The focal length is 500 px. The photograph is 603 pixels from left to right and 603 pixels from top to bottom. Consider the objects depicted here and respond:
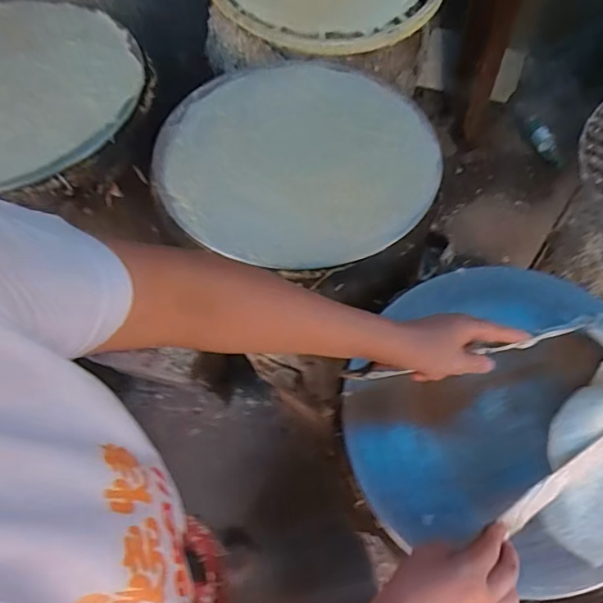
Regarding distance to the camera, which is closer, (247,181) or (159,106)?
(247,181)

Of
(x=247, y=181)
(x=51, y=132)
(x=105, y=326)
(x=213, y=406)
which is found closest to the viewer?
(x=105, y=326)

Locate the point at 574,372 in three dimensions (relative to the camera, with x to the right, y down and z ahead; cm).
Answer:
(31.9, 8.3, 53.6)

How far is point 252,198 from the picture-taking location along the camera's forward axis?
2.234ft

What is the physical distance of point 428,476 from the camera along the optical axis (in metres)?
0.50

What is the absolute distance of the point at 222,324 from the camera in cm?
41.5

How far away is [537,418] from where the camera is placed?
1.674ft

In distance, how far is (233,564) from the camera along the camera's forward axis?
47.18 inches

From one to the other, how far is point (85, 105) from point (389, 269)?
0.50 m

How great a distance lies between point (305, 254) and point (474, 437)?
295 mm

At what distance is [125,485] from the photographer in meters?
0.30

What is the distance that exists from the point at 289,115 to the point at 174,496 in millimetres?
575

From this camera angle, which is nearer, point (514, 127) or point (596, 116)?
point (596, 116)

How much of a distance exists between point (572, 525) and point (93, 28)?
96.7 cm

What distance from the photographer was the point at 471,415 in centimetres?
52.7

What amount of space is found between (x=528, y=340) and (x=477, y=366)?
0.06 m

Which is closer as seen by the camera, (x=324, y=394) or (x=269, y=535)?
(x=324, y=394)

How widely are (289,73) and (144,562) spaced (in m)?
0.74

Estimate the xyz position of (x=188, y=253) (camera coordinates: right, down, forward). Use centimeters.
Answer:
(-8.6, -3.5, 42.1)

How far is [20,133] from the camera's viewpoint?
30.88 inches

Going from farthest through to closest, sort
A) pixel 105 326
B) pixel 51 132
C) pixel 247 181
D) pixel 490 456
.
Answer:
pixel 51 132
pixel 247 181
pixel 490 456
pixel 105 326

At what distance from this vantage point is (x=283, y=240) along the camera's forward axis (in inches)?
25.38

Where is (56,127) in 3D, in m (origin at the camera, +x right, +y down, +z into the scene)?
(-0.330, -0.235, 0.784)
